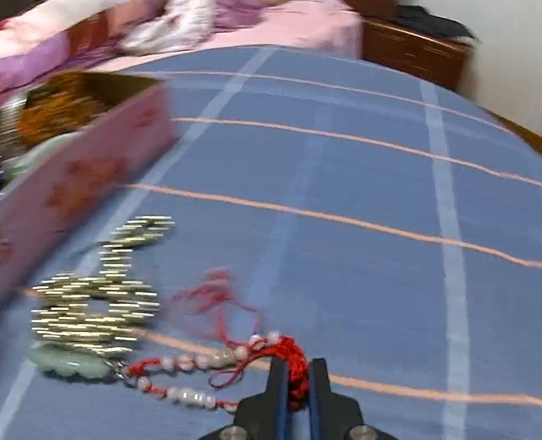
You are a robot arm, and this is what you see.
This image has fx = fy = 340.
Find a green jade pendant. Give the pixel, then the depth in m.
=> (71, 365), 0.119 m
